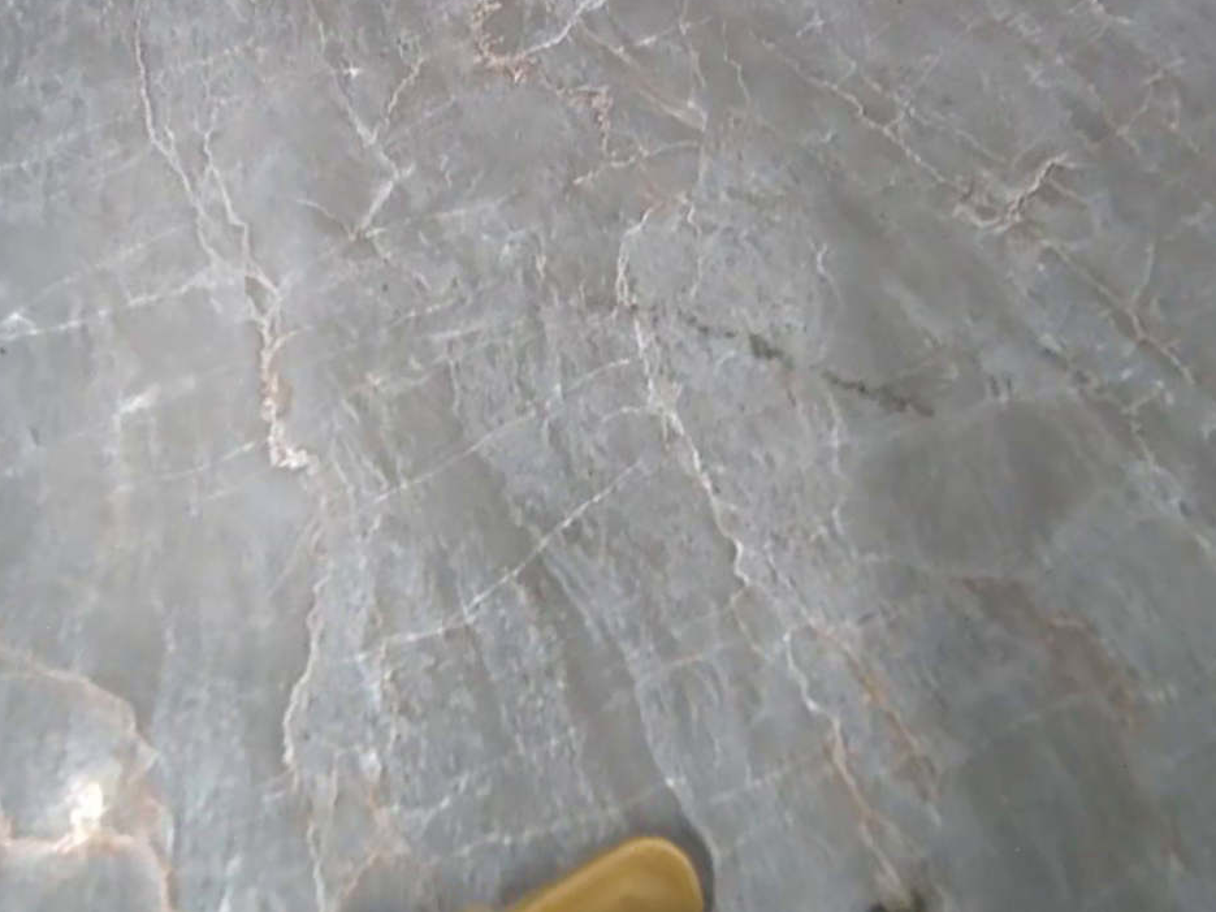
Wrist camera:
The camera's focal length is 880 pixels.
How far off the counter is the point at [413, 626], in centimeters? About 0.0 cm
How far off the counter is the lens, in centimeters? About 11.1 cm
